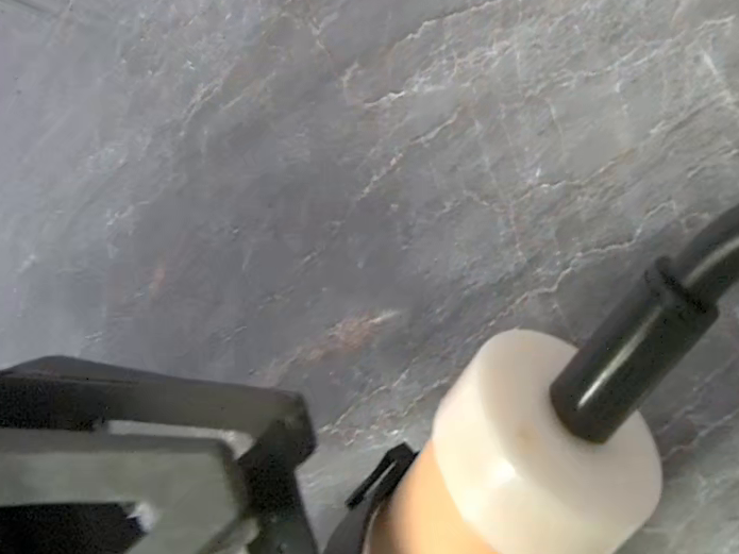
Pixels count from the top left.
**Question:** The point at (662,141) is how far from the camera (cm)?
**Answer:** 18.2 centimeters

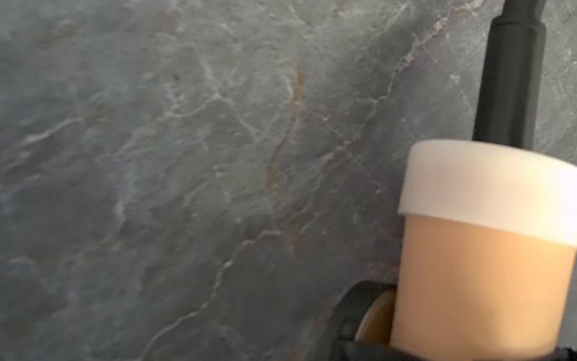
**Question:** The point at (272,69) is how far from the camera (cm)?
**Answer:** 12.8 centimeters

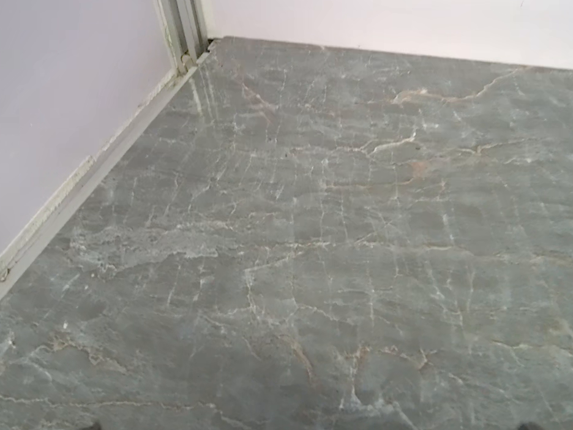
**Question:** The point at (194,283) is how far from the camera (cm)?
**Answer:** 24.0 centimeters

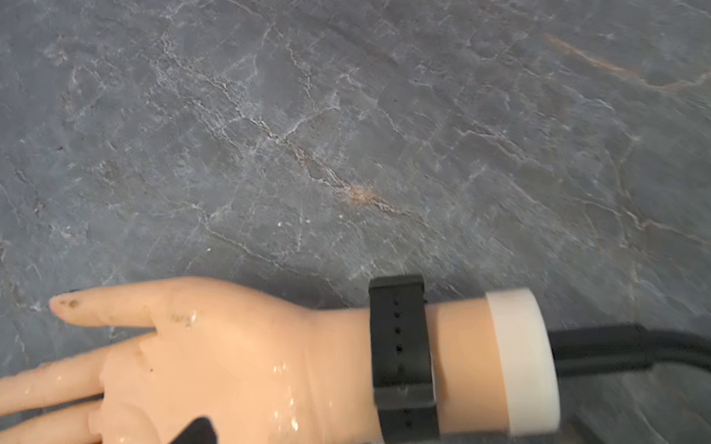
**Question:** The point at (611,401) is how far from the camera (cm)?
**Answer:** 18.3 centimeters

